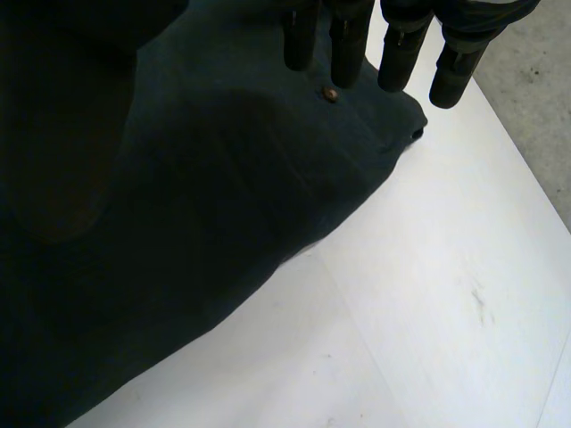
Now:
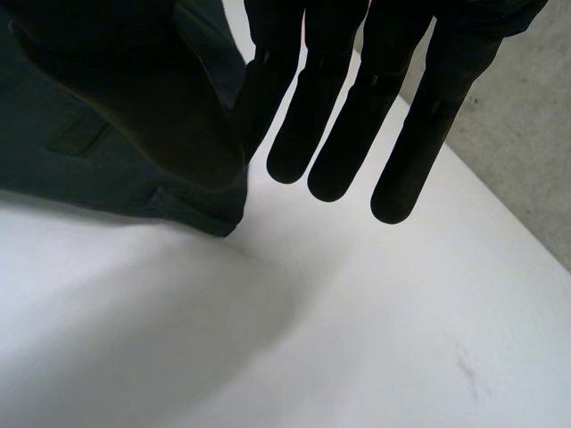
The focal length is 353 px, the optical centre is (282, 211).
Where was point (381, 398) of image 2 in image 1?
[410, 300]
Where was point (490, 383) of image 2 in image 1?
[495, 316]
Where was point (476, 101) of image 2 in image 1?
[537, 73]
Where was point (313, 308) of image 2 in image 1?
[366, 221]
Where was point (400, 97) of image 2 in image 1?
hidden
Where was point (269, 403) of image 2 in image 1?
[329, 280]
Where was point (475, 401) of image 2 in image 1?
[481, 325]
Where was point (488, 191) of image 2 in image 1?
[525, 164]
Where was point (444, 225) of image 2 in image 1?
[481, 183]
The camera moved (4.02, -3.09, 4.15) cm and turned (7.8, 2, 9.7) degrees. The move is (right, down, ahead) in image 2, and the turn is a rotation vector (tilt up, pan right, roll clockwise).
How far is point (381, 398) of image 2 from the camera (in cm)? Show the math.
Same point in image 1: (410, 300)
Lens distortion: small
Corrected for the turn = (410, 300) rotated by (-7.8, -2, -9.7) degrees = (419, 329)
Disparity in y = 329 - 398 = -69 px
Pixels from centre = 329 - 211 = 118 px
Depth = (focal length · move down - pixels from centre · move ahead) / disparity = (353 · (-3.09) - 118 · 4.15) / (-69) = (-1090.77 - 489.7) / (-69) = -1580.47 / (-69) = 22.9 cm
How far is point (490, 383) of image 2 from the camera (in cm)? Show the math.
Same point in image 1: (495, 316)
Lens distortion: small
Corrected for the turn = (495, 316) rotated by (-7.8, -2, -9.7) degrees = (506, 329)
Disparity in y = 329 - 383 = -54 px
Pixels from centre = 329 - 211 = 118 px
Depth = (focal length · move down - pixels from centre · move ahead) / disparity = (353 · (-3.09) - 118 · 4.15) / (-54) = (-1090.77 - 489.7) / (-54) = -1580.47 / (-54) = 29.3 cm
